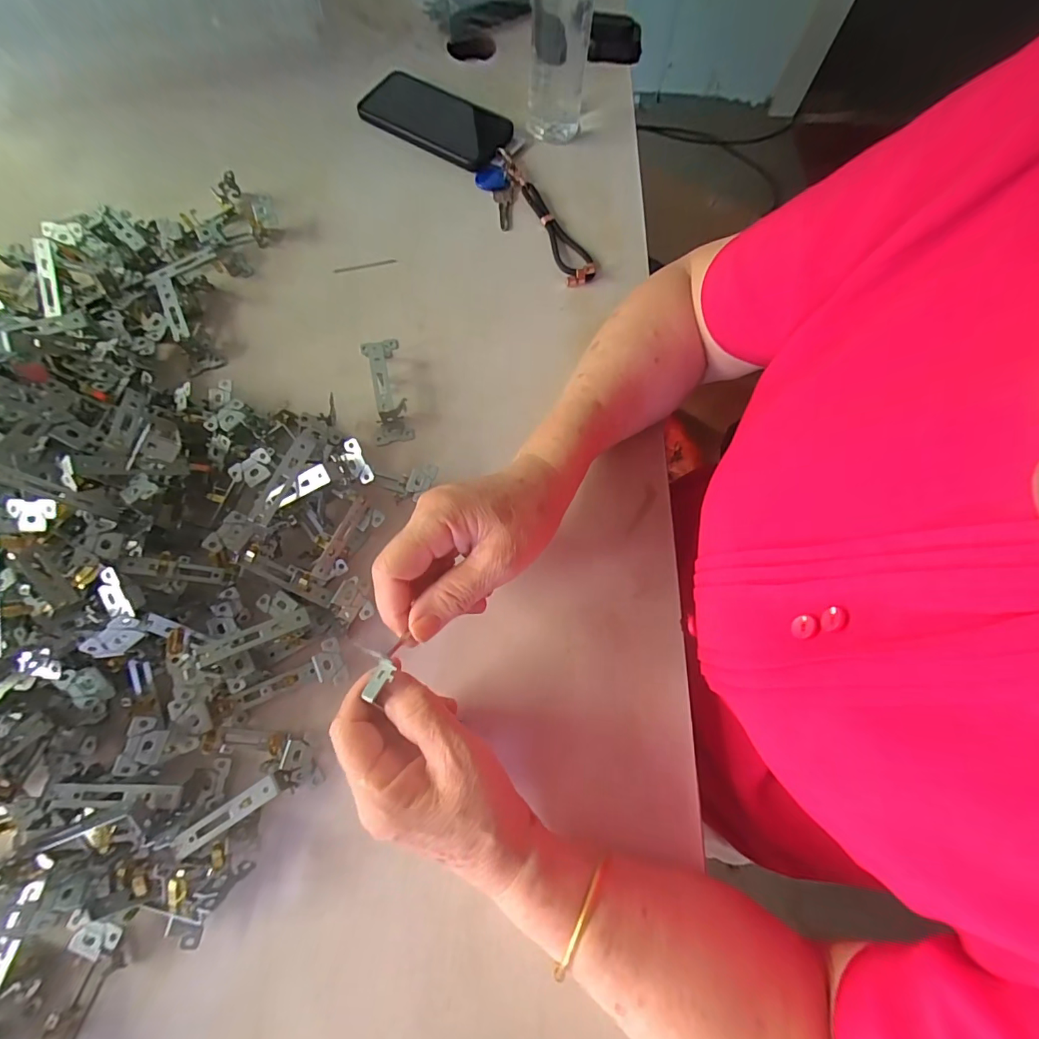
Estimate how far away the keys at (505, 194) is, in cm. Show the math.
Opposite edges: (497, 147), (580, 286)
Physical size parallel to the image plane: about 16.5 cm
Size in pixels = sqrt((580 - 497)^2 + (286 - 147)^2) = 162 px
Focal length: about 460 px
Distance from the camera = focal length * physical size / size in pixels = 460 * 16.5 / 162 = 46.9 cm
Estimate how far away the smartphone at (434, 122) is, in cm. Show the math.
Opposite edges: (369, 91), (497, 152)
Physical size parallel to the image plane: about 15.8 cm
Size in pixels = sqrt((497 - 369)^2 + (152 - 91)^2) = 142 px
Distance from the camera = focal length * physical size / size in pixels = 460 * 15.8 / 142 = 51.2 cm
